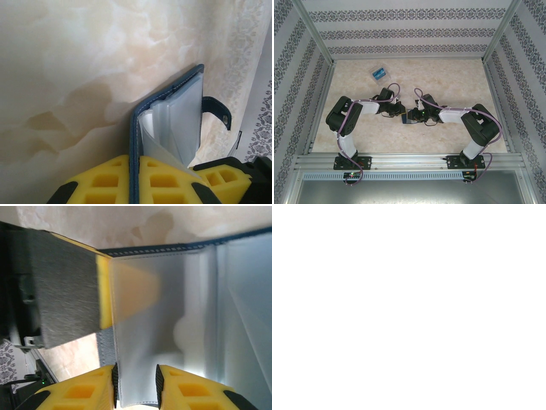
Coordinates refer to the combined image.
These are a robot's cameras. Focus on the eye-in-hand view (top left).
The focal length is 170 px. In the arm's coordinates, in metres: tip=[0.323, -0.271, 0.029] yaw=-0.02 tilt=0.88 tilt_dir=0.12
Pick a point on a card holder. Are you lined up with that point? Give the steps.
Card holder: at (134, 132)
Spot straight below the gripper: (116, 154)
Gap right in the picture ≈ 0.005 m
Gap up in the picture ≈ 0.017 m
Picture right, in the arm's axes = (cos(yaw), sin(yaw)) = (cos(-0.02), sin(-0.02)) = (1.000, -0.020)
Picture up, in the arm's axes = (-sin(yaw), cos(yaw)) = (0.020, 1.000)
Move = gap right × picture right + gap up × picture up = 0.005 × (1.000, -0.020) + 0.017 × (0.020, 1.000) = (0.005, 0.017) m
New position = tip + move = (0.323, -0.271) + (0.005, 0.017) = (0.328, -0.254) m
Distance to move = √(0.005² + 0.017²) = 0.018 m
Lined up (within 0.02 m)? 0.018 < 0.02, so yes
